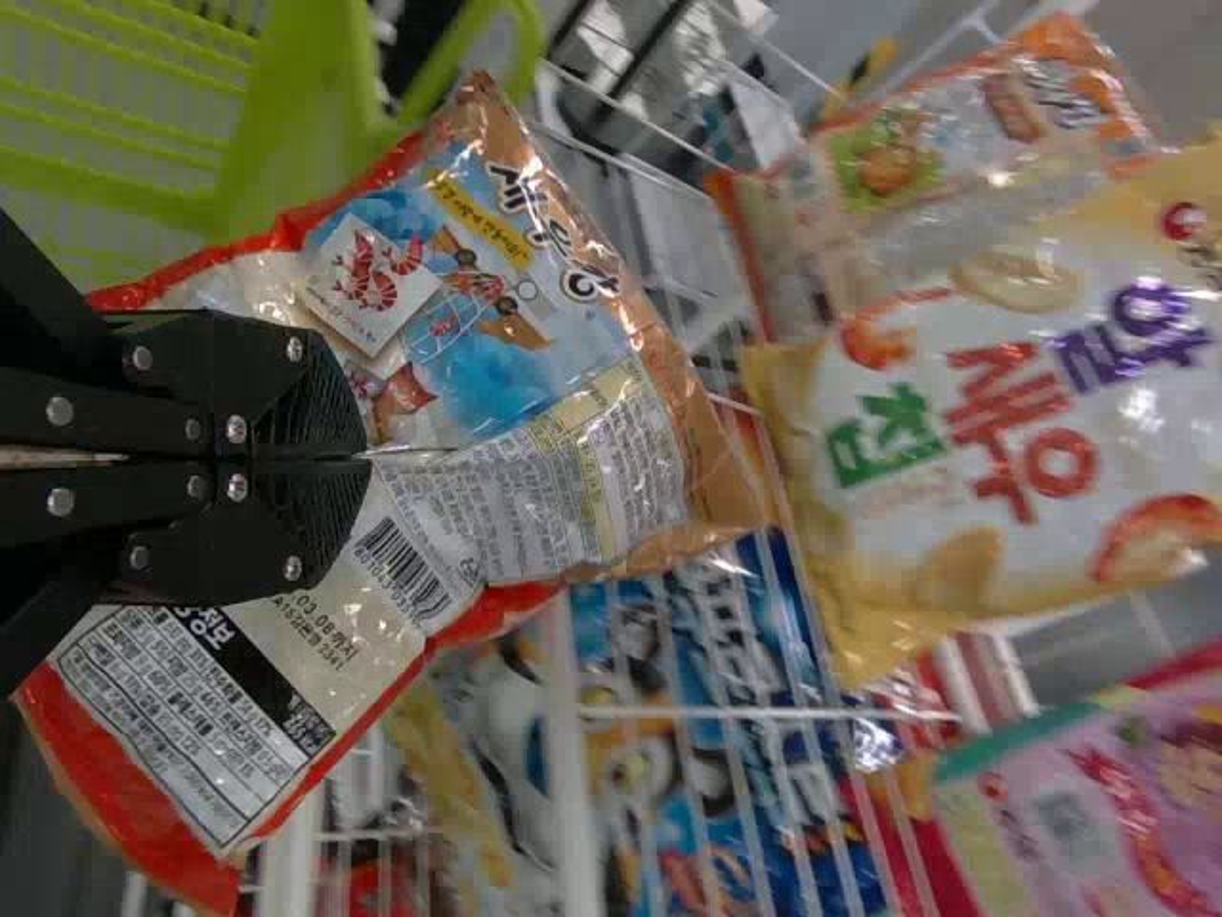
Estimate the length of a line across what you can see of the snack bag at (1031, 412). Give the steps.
True span: about 16.2 cm
Opposite edges: (977, 256), (1094, 595)
Span in the image = sqrt((1094 - 977)^2 + (595 - 256)^2) = 359 px
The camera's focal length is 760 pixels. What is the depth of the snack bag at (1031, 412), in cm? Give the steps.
Depth = focal length * true span / span in the image = 760 * 16.2 / 359 = 34.3 cm
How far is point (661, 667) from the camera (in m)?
0.39
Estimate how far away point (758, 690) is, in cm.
37.7
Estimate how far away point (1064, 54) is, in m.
0.40
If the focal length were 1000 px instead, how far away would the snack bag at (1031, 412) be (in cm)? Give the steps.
Depth = focal length * true span / span in the image = 1000 * 16.2 / 359 = 45.1 cm
